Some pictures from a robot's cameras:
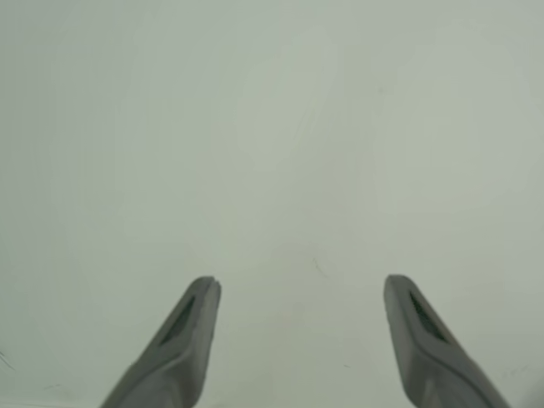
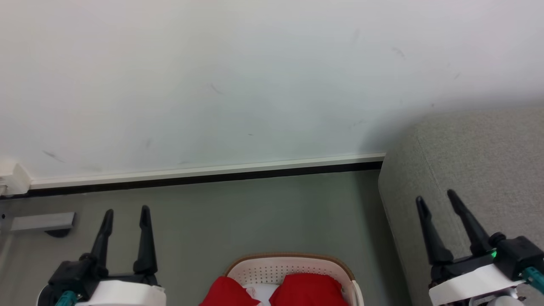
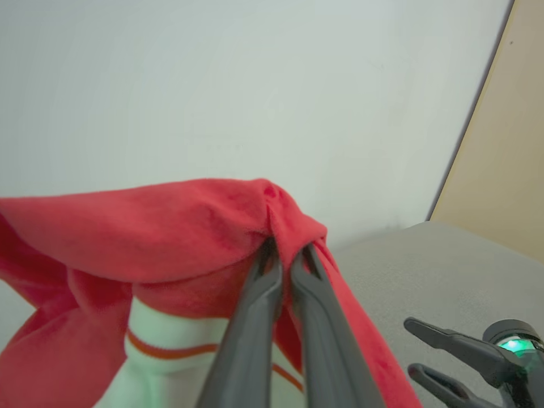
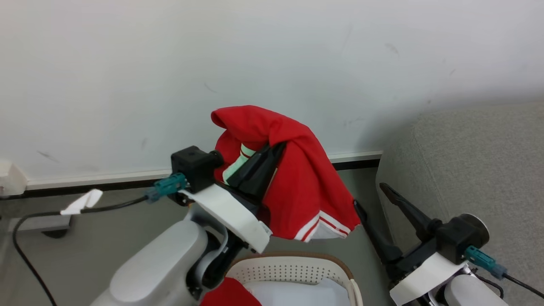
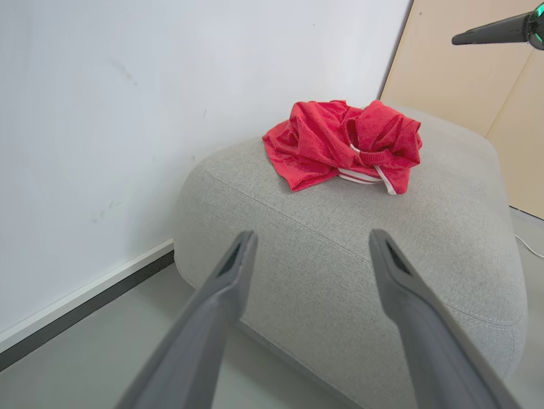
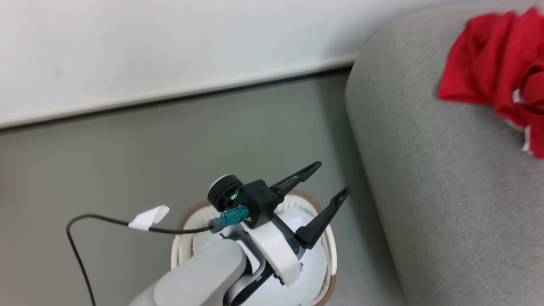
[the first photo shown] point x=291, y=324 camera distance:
602 millimeters
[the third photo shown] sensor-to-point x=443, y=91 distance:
1124 millimeters
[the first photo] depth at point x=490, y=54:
501 millimeters
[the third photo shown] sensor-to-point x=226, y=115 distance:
532 millimeters
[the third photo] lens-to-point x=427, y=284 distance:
658 millimeters
